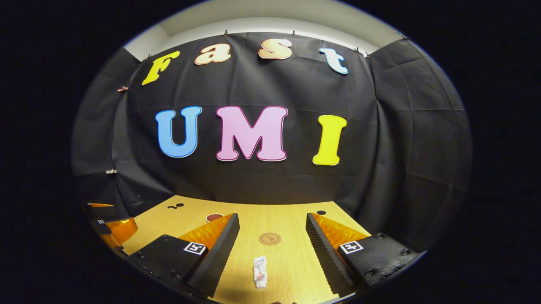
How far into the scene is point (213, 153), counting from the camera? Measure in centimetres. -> Estimated at 68.1 centimeters.
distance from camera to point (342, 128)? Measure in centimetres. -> Close to 68.7 centimeters.
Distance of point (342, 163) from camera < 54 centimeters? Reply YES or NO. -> NO.
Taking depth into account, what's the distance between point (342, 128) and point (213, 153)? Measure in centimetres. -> About 73.1 centimeters.
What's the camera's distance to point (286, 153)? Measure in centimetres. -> Roughly 70.9 centimeters.
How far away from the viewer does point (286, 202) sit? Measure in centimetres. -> The camera is 79.2 centimeters from point (286, 202).
